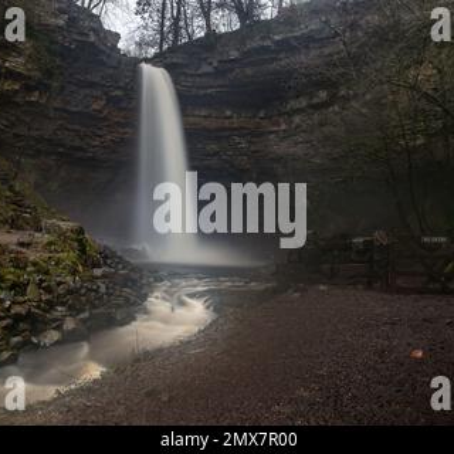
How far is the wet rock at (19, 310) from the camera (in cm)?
878.1
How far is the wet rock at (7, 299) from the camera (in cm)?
882.8
